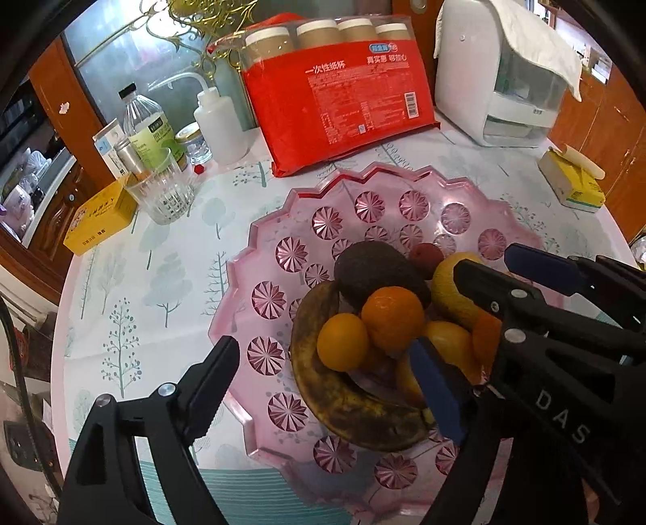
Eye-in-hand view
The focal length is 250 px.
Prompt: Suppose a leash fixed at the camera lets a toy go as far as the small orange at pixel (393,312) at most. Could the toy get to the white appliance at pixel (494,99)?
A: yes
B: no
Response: B

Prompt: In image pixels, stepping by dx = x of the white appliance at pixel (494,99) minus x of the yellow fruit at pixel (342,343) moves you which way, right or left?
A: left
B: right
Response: B

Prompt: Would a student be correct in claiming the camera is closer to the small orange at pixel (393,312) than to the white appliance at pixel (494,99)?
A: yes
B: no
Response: A

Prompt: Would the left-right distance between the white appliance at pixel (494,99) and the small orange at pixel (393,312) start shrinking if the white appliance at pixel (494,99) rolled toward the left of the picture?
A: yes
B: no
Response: A

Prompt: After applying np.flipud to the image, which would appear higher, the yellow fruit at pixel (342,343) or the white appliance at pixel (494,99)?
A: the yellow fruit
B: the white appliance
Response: A

